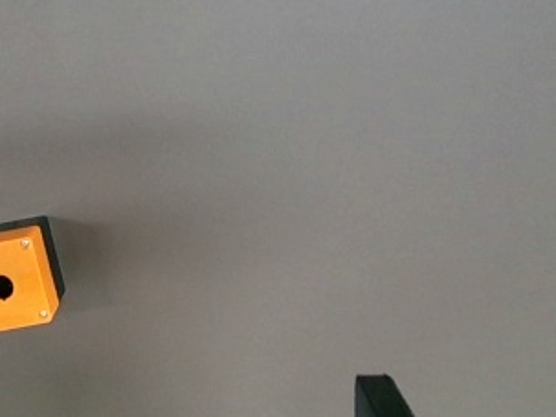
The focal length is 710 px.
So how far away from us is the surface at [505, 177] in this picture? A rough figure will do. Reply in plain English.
The distance from the camera to the surface at [505, 177] is 26 inches.
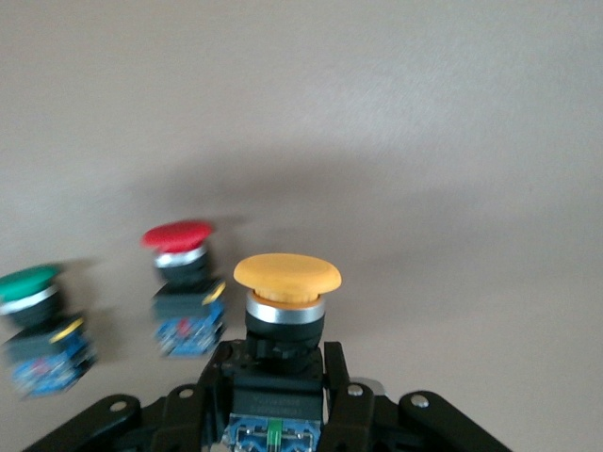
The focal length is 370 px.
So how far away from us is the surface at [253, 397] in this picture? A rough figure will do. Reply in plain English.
The distance from the camera to the surface at [253, 397] is 5 inches.
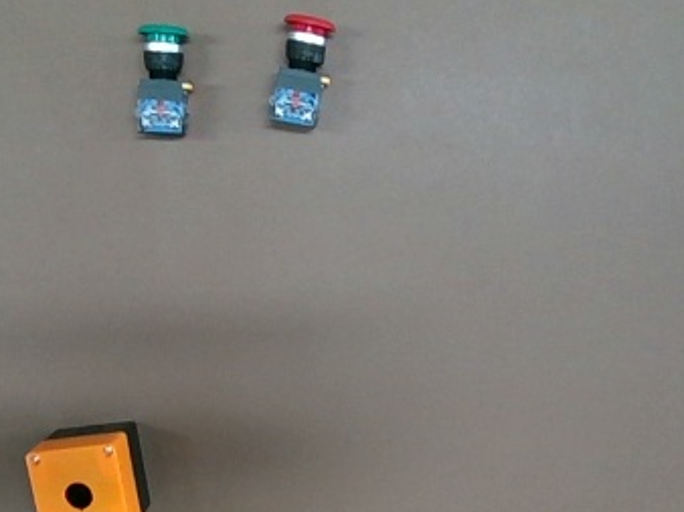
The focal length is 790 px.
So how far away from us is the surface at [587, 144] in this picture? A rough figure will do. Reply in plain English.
The distance from the camera to the surface at [587, 144] is 25 inches.
